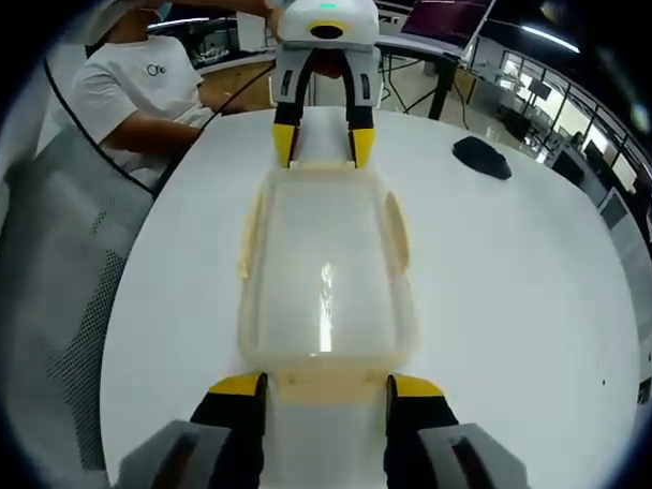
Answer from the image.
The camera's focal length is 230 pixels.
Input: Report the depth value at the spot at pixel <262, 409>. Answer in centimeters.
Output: 7.7 centimeters
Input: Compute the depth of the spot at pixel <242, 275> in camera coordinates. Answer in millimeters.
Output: 154 millimeters
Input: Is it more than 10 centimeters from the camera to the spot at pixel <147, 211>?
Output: yes
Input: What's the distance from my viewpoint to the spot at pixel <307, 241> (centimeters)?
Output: 17.3 centimeters
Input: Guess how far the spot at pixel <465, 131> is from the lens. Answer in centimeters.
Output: 34.5 centimeters
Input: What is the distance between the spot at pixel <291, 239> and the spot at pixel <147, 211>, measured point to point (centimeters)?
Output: 18.6 centimeters
